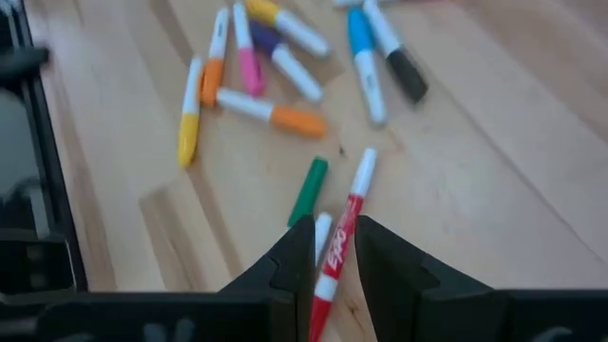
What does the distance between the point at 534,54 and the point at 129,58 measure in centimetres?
30.7

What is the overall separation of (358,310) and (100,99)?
0.869 feet

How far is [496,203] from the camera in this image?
16.8 centimetres

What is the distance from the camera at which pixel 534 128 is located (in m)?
0.174

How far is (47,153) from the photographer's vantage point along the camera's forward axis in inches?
10.18

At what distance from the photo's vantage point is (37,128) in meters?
0.270

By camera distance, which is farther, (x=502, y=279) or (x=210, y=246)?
(x=210, y=246)

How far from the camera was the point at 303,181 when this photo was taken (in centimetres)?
19.7

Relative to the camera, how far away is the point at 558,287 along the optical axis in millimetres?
155

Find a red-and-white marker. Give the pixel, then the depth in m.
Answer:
(339, 240), 0.173 m

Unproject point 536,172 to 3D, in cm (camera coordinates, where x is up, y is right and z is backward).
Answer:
(0.0, 12.7, -16.8)

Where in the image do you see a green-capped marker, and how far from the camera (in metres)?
[308, 193], 0.186 metres

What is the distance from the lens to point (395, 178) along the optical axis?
0.185 m

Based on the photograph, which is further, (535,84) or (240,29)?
(240,29)

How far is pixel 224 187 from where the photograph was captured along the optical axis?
0.210 metres

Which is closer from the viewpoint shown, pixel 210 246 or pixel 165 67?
pixel 210 246

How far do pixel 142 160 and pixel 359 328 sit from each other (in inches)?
7.56

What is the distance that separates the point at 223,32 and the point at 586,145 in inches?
9.77

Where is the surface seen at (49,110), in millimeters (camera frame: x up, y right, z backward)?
(55, -229, -273)
